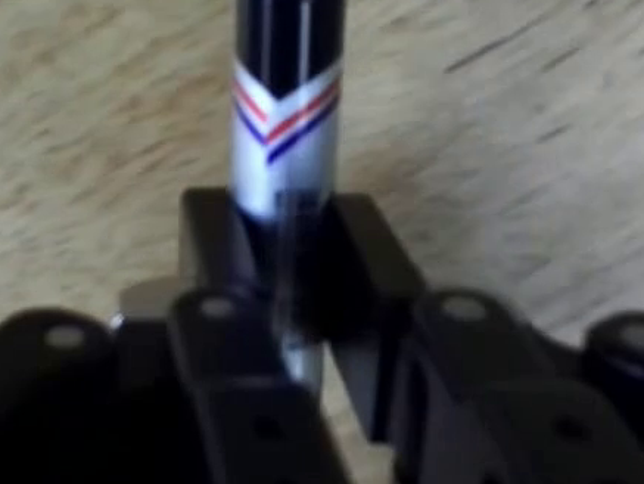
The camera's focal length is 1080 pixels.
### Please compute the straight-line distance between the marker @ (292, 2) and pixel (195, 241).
3.5 centimetres

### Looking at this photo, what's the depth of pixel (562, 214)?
20.4 centimetres

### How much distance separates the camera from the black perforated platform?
This photo doesn't show any black perforated platform.

